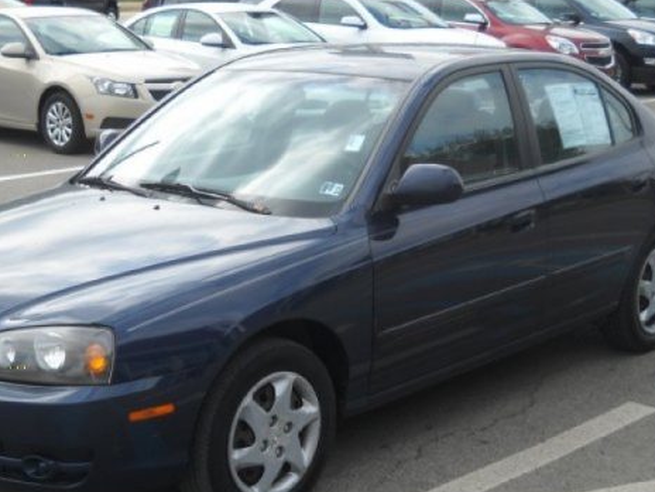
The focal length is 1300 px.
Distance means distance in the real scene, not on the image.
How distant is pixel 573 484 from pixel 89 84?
1007 cm

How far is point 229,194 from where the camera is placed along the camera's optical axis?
16.9 ft

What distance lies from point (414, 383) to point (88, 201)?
1518mm

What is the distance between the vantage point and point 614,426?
18.3ft

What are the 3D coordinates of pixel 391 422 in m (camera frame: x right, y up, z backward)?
(0.28, -0.76, -5.59)

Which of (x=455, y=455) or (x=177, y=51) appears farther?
(x=177, y=51)

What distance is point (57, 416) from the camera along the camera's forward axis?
3962mm

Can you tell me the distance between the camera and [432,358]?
515 cm

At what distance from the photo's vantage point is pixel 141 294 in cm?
422

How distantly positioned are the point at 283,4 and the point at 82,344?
17046 millimetres

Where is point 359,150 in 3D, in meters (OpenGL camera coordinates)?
(0.12, 0.37, -5.14)

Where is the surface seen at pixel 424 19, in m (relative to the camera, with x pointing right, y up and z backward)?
(1.48, 3.48, -20.23)

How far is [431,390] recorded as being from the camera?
6014 millimetres

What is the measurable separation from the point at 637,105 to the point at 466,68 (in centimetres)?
154

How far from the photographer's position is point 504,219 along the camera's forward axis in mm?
5475

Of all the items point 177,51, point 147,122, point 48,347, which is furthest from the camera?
point 177,51

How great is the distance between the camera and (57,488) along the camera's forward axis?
4069 mm

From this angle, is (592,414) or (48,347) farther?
(592,414)

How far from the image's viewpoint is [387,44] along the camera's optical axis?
20.2 feet

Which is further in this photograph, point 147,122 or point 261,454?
point 147,122

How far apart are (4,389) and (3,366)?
0.25 ft

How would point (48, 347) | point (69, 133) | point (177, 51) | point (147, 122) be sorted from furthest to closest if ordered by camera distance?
point (177, 51)
point (69, 133)
point (147, 122)
point (48, 347)

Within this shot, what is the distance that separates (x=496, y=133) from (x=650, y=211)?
120cm
